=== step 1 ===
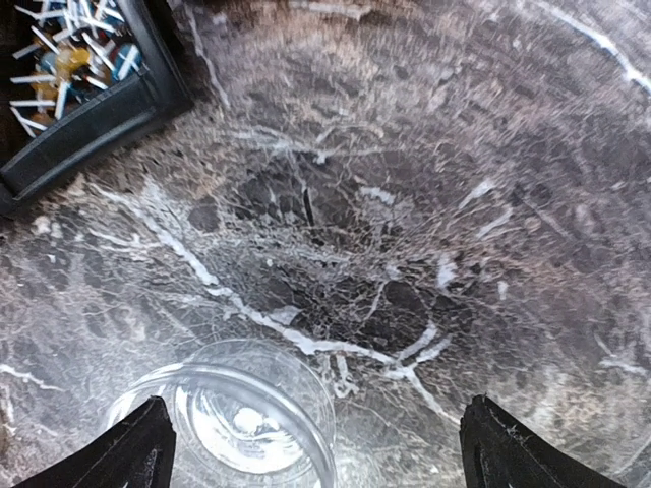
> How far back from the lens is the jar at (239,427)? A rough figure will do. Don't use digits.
fifteen centimetres
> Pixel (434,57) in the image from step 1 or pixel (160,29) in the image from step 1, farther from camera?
pixel (434,57) in the image from step 1
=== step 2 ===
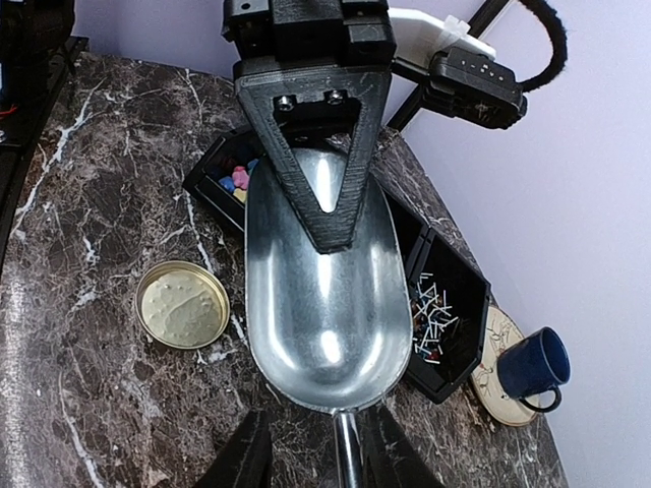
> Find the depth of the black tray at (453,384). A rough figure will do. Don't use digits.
thirty-three centimetres
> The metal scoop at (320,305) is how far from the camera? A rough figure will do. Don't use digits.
thirteen centimetres
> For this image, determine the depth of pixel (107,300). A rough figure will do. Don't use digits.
twenty-six centimetres
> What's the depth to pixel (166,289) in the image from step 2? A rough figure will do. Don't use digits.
twenty-nine centimetres
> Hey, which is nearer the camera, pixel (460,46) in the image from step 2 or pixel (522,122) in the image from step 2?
pixel (460,46) in the image from step 2
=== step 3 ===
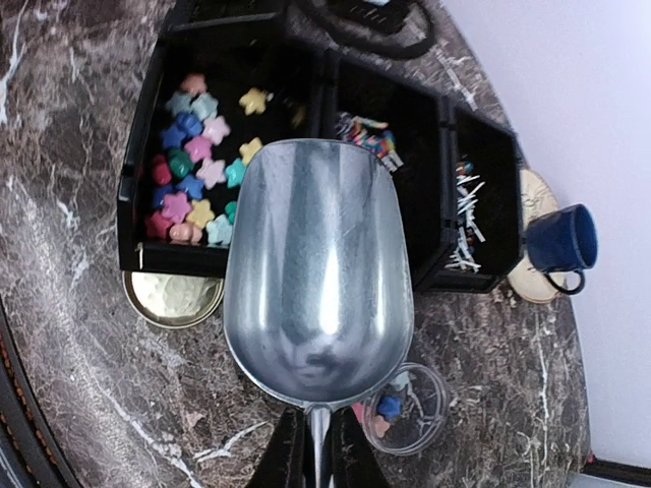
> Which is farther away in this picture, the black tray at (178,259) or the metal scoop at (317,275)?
the black tray
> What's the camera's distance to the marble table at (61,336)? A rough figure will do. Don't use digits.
twenty-two centimetres
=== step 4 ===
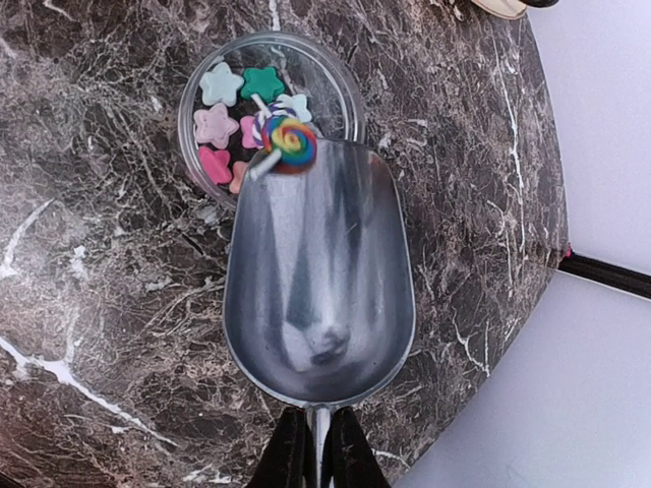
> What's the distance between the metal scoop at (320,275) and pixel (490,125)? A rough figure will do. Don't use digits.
thirty centimetres
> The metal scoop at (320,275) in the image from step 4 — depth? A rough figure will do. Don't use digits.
eleven centimetres
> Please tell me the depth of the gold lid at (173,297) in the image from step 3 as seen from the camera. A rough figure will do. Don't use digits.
twenty-seven centimetres
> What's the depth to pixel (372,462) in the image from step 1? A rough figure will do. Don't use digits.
fourteen centimetres
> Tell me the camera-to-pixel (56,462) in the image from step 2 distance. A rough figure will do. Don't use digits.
sixteen centimetres
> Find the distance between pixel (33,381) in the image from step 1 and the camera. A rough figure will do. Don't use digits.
sixteen centimetres
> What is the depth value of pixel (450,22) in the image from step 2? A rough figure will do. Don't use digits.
thirteen centimetres
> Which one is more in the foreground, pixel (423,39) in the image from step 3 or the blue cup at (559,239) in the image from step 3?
the blue cup at (559,239) in the image from step 3
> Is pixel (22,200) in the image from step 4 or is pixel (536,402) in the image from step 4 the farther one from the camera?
pixel (536,402) in the image from step 4
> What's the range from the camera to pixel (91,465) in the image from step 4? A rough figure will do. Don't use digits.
eighteen centimetres
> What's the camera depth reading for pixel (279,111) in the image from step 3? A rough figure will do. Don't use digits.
twenty-nine centimetres
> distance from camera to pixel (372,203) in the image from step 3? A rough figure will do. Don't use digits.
twelve centimetres
